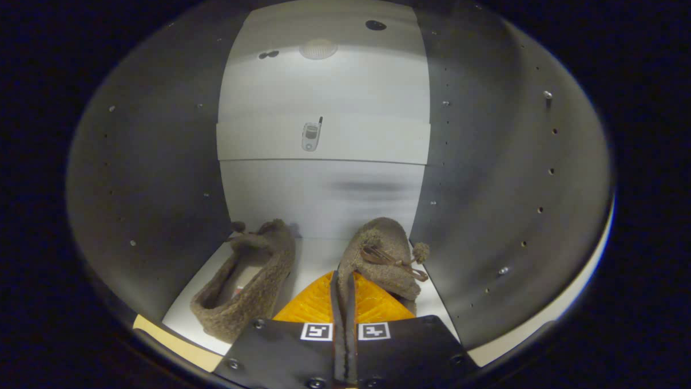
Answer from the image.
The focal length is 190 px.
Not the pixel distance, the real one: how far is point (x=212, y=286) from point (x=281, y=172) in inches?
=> 8 in
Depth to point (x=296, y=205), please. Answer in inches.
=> 11 in
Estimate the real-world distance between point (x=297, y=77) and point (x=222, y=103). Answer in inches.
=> 5 in
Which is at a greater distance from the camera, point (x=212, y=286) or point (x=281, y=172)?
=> Point (x=281, y=172)
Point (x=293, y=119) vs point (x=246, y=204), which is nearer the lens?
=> Point (x=293, y=119)
